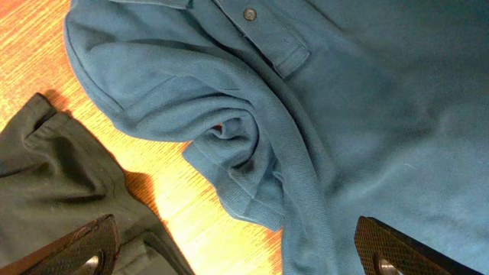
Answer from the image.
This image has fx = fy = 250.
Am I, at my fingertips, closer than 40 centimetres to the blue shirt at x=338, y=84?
yes
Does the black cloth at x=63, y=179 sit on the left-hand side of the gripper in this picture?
yes
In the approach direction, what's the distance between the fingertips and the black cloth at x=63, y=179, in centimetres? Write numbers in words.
thirteen centimetres
